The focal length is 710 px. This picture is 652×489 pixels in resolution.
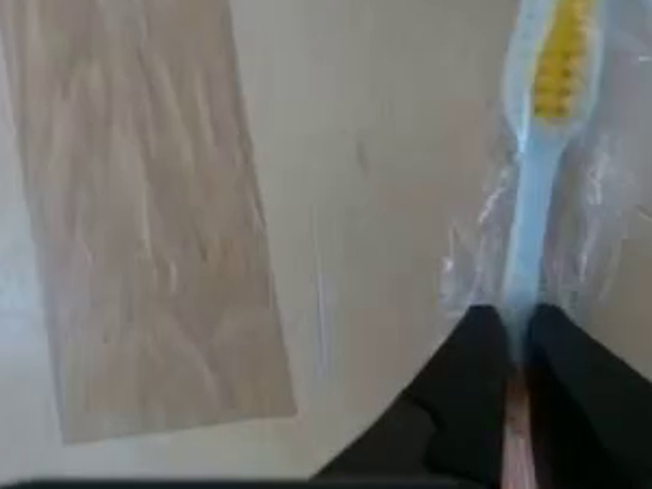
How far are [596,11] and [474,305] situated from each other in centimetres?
4.3

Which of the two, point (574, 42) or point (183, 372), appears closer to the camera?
point (574, 42)

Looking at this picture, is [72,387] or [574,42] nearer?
[574,42]

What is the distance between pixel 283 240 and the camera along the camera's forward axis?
4.12 inches

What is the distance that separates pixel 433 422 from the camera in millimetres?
68

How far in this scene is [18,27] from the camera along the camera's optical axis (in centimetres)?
11.7

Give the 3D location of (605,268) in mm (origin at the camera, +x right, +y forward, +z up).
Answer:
(37, 89, -3)

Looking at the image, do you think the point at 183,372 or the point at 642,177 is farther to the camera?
the point at 183,372

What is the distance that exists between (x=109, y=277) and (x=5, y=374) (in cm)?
2.5

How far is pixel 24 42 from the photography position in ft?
0.384

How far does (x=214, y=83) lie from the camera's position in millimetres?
107

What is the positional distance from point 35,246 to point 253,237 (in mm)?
36

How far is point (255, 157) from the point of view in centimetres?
10.5

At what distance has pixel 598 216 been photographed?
8.9 cm

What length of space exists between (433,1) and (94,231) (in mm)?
62

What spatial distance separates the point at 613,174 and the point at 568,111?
0.034ft

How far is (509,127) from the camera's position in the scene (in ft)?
0.303

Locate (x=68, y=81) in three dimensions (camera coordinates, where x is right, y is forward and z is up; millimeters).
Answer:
(-39, 115, 25)

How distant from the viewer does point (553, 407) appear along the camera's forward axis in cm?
8.0

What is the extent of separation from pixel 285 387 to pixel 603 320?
4.6 centimetres

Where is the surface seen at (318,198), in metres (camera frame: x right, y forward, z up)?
(-0.001, 0.102, 0.007)
